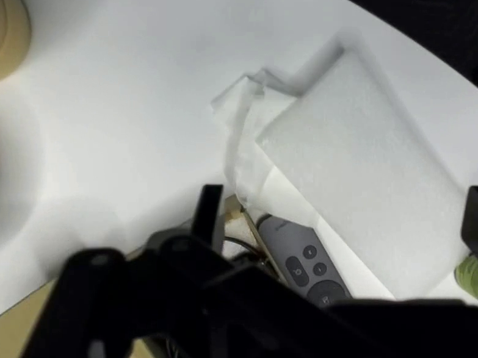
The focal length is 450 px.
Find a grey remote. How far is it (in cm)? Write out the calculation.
Location: (291, 240)
Opposite edges: (281, 272), (323, 247)
Span in pixels = sqrt((323 - 281)^2 + (272 - 247)^2) = 49 px
Real span ≈ 4.5 cm
Distance = focal length * real span / span in pixels = 450 * 4.5 / 49 = 41.3 cm
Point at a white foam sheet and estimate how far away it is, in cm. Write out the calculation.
Location: (342, 144)
Opposite edges: (328, 223), (421, 139)
Span in pixels = sqrt((421 - 328)^2 + (223 - 139)^2) = 125 px
Real span ≈ 11.6 cm
Distance = focal length * real span / span in pixels = 450 * 11.6 / 125 = 41.8 cm
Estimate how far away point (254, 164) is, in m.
0.391
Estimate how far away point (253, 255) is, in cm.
40.1
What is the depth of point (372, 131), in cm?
40.1
